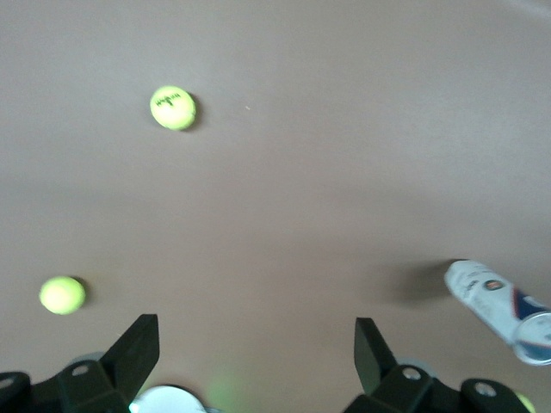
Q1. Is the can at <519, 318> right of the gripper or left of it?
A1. Right

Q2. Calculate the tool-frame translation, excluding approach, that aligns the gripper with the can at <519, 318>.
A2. 13.1 in to the right, 4.2 in down

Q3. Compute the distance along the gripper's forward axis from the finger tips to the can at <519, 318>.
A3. 10.7 in

